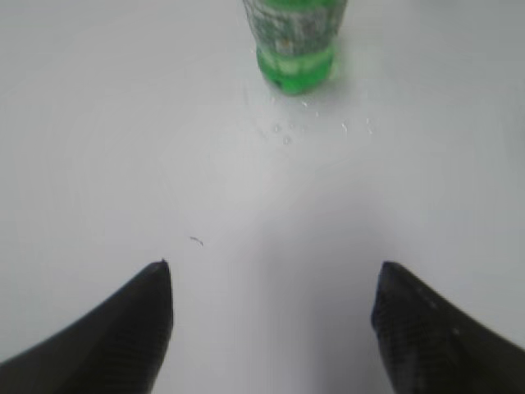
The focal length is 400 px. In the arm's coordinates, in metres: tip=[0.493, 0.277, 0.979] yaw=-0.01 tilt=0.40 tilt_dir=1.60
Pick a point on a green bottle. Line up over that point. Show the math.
Green bottle: at (294, 32)
Where the gripper would land: (272, 235)
Offset right in the picture ≈ 0.012 m
Offset up in the picture ≈ 0.128 m
Picture right, in the arm's axes = (cos(yaw), sin(yaw)) = (cos(-0.01), sin(-0.01)) = (1.000, -0.010)
Picture up, in the arm's axes = (-sin(yaw), cos(yaw)) = (0.010, 1.000)
Move = offset right * picture right + offset up * picture up = 0.012 * (1.000, -0.010) + 0.128 * (0.010, 1.000) = (0.013, 0.128) m
Target = tip + move = (0.493, 0.277) + (0.013, 0.128) = (0.506, 0.405) m
Distance to move = sqrt(0.013^2 + 0.128^2) = 0.129 m
Lined up before the move (within 0.02 m)? 0.129 >= 0.02, so no
